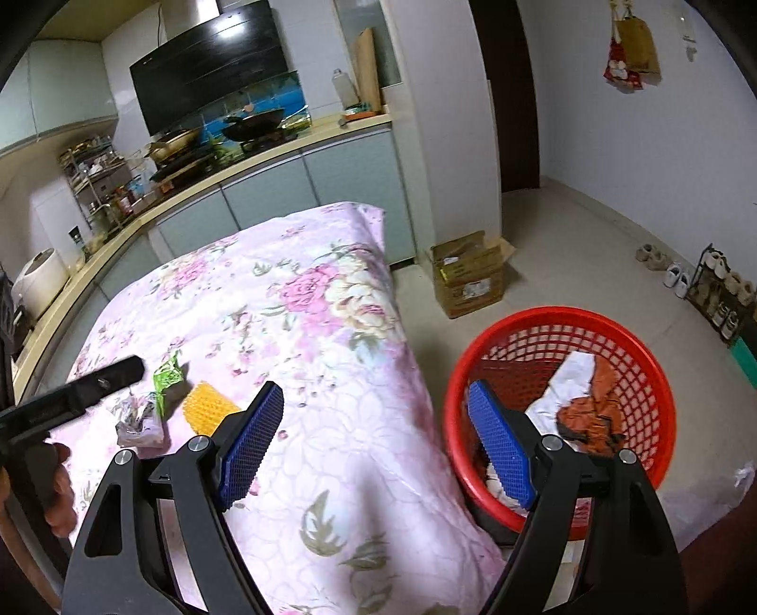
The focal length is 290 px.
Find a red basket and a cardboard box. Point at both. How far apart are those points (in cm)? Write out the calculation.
Red basket: pixel (519, 353), depth ~ 26.3 cm
Cardboard box: pixel (469, 265), depth ~ 103.0 cm
Gap in the image plane ~ 29.1 cm
Depth gap = 103.0 - 26.3 = 76.7 cm
Total distance = sqrt(gap in the image plane**2 + depth gap**2) = sqrt(29.1**2 + 76.7**2) = 82.0 cm
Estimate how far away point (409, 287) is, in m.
1.371
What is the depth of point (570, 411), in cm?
21.0
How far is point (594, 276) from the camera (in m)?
1.125
